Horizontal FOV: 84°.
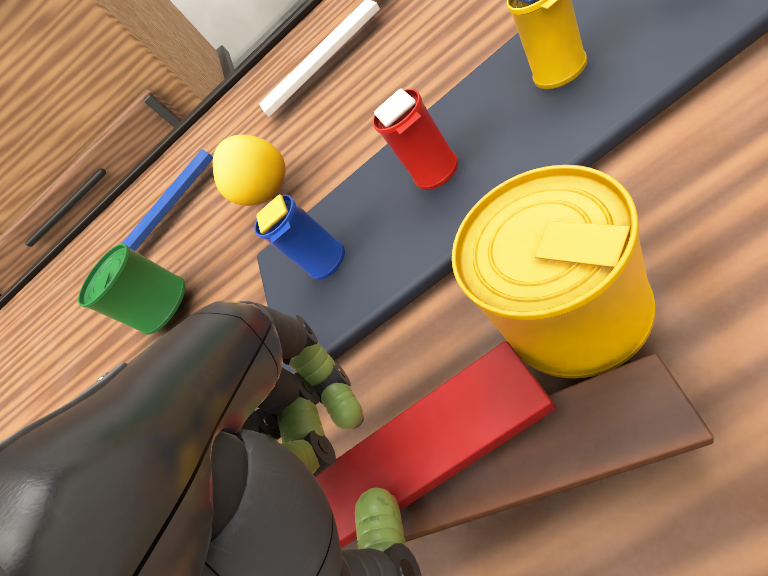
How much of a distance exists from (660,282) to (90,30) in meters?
1.595

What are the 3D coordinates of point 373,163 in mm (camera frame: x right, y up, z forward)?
(-8, 89, 309)

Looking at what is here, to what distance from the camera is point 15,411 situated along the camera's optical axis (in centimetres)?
47.5

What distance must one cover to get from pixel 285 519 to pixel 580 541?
111 mm

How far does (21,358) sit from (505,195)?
65.6cm

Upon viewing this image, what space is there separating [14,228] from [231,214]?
4.996ft

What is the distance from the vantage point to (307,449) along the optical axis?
0.152m

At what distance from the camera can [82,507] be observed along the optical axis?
0.062 m

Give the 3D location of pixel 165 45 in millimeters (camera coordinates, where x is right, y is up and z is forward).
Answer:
(-768, 853, 1511)

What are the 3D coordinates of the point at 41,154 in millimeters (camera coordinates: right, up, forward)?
(-1099, 428, 1378)

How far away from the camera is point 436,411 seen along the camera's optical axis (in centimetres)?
16.9

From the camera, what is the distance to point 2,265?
152.4 centimetres

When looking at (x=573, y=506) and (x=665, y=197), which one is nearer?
(x=573, y=506)

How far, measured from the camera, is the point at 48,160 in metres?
1.396

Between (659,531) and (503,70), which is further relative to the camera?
(503,70)

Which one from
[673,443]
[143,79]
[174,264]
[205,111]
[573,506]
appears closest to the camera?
[673,443]

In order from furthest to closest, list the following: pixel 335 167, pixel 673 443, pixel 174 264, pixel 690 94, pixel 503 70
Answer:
pixel 174 264 → pixel 335 167 → pixel 503 70 → pixel 690 94 → pixel 673 443

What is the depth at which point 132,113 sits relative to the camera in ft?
4.466

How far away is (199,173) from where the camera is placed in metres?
0.491

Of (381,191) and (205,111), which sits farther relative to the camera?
(205,111)

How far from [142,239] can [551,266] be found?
0.480 meters

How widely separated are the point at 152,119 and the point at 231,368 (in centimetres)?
157.4

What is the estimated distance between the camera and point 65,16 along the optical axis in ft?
3.900
